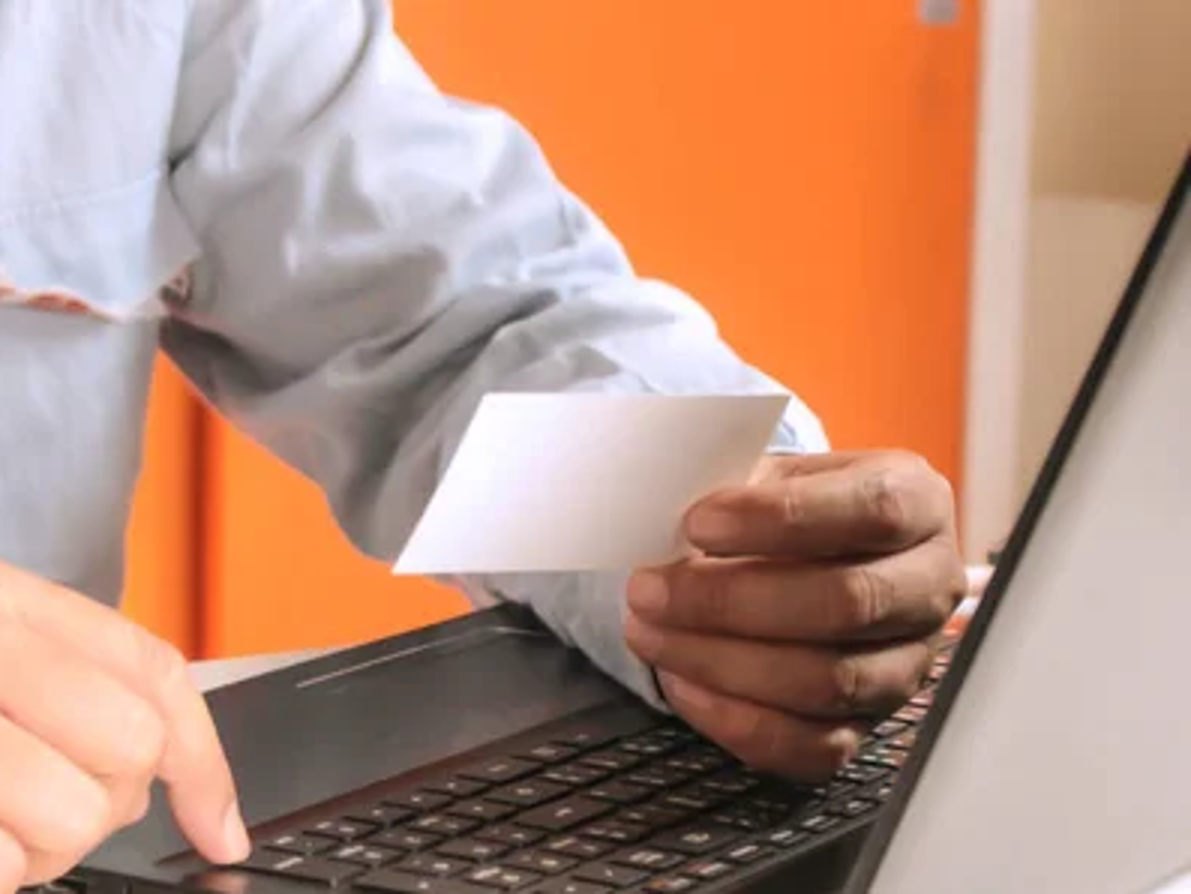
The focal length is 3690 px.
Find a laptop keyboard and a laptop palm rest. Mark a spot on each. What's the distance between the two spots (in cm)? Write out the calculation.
Laptop keyboard: pixel (583, 829), depth ≈ 91.6 cm
Laptop palm rest: pixel (373, 721), depth ≈ 104.4 cm
Difference in the image plane ≈ 5.3 cm
Depth difference = 104.4 − 91.6 = 12.8 cm
Distance = √(difference in the image plane² + depth difference²) = √(5.3² + 12.8²) = 13.9 cm
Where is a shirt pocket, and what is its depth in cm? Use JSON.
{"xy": [31, 376], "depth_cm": 132.1}
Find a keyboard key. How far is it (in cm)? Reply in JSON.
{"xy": [427, 889], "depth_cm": 86.8}
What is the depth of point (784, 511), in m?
1.048
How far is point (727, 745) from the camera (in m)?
1.015
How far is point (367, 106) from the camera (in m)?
1.363
